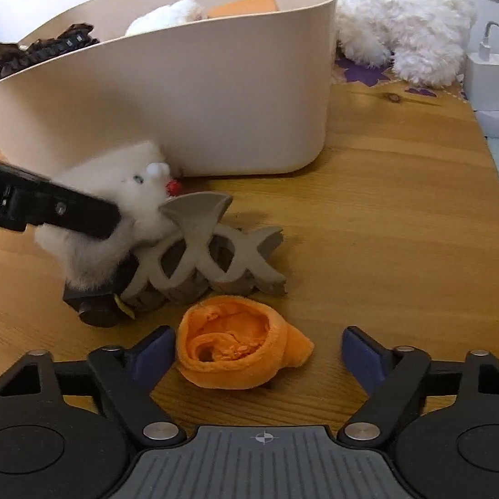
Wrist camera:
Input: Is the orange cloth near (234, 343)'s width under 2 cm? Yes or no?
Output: No
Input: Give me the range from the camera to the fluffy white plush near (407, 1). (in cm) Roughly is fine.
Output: About 23 cm
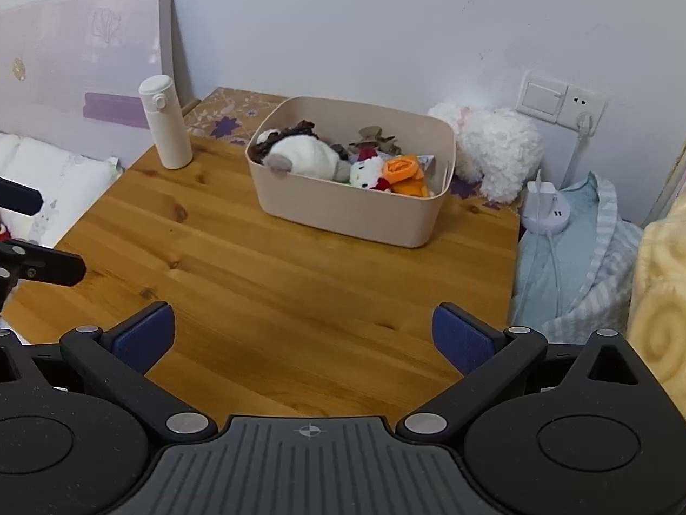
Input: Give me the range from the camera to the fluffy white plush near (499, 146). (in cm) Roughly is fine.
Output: About 60 cm
